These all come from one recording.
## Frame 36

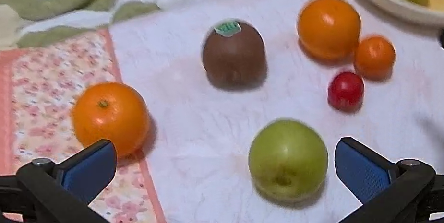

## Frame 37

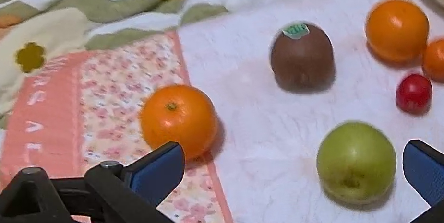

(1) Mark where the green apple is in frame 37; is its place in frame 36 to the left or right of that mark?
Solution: Left.
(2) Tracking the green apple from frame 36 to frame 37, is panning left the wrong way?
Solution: Yes.
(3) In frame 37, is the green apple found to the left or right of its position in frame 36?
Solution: Right.
